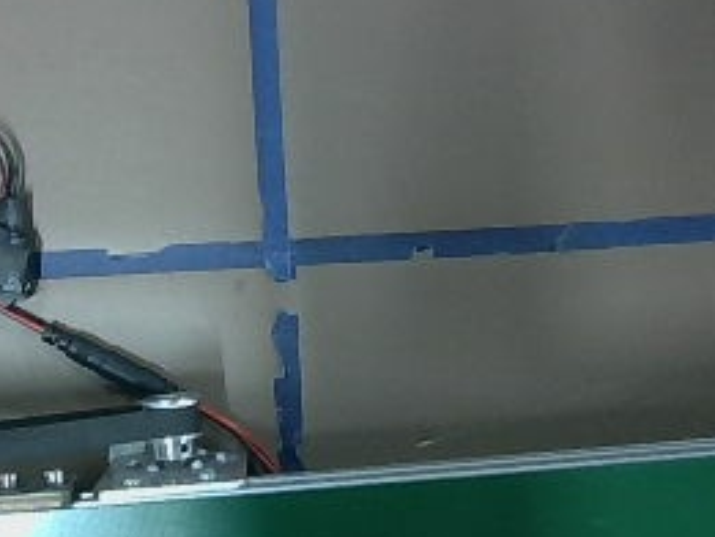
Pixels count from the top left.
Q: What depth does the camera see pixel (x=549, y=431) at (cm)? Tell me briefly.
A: The z-distance from the camera to pixel (x=549, y=431) is 48.2 cm.
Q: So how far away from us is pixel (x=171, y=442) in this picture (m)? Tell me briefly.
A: The z-distance from the camera to pixel (x=171, y=442) is 0.428 m.
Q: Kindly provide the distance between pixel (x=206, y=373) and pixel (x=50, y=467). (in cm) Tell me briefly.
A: The 3D distance between pixel (x=206, y=373) and pixel (x=50, y=467) comes to 7.4 cm.
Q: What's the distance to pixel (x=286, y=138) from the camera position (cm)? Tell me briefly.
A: The distance between the lens and pixel (x=286, y=138) is 46.8 cm.
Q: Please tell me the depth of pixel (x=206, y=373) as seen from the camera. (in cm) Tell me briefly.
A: Seen from the camera, pixel (x=206, y=373) lies at a depth of 46.9 cm.
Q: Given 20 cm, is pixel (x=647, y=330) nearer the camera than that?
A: Nope.
